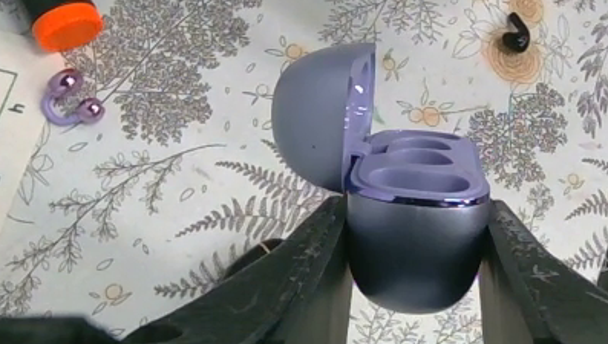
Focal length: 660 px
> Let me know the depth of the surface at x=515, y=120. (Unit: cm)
Close to 40.8 cm.
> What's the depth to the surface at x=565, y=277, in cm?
The depth is 9.3 cm.
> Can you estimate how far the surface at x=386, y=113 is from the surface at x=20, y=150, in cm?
About 19.4 cm, straight-line.
